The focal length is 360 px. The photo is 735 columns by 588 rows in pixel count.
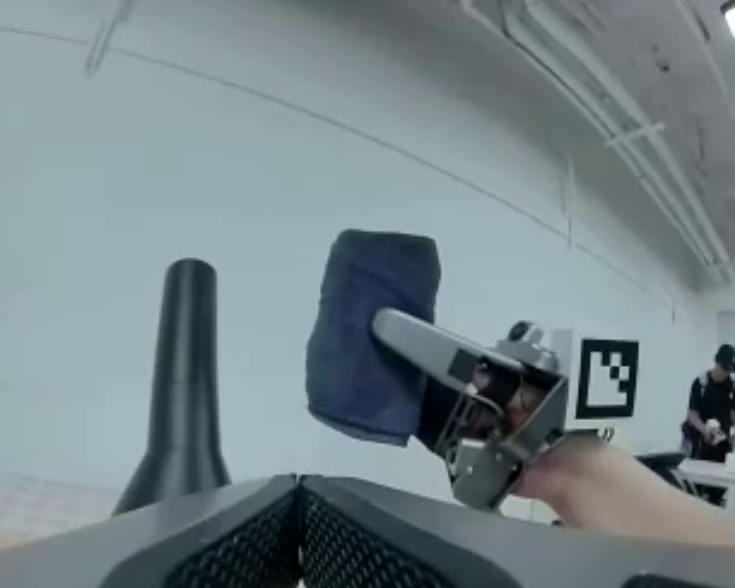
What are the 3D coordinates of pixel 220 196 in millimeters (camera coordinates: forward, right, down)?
(1110, -477, -327)

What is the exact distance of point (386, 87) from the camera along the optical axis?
157.0 cm

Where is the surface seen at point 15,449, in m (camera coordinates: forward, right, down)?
(0.686, -0.968, 0.453)

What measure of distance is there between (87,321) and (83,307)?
0.149 ft

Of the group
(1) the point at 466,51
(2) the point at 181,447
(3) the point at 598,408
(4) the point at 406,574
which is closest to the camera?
(4) the point at 406,574

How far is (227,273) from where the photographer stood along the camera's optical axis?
1.096 meters

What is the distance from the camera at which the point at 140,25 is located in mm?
997

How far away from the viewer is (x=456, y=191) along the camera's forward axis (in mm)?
1718

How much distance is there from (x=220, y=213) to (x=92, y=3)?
99.0cm

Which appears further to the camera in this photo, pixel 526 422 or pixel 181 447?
pixel 526 422

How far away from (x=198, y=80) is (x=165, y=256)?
0.671 metres

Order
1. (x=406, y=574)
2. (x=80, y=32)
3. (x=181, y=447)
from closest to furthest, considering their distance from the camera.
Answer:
(x=406, y=574) → (x=181, y=447) → (x=80, y=32)

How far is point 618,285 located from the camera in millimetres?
2638

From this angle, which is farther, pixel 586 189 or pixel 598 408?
pixel 586 189

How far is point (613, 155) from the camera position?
2946 millimetres

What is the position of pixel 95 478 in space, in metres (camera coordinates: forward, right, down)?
(0.796, -0.760, 0.544)

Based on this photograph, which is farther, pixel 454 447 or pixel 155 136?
pixel 155 136

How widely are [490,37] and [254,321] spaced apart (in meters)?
2.260

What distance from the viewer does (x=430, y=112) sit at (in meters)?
1.700

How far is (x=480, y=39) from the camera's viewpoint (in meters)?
2.037

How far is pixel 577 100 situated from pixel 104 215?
2357mm

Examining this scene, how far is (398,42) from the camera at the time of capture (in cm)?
166.4

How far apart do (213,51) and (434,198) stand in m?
1.107
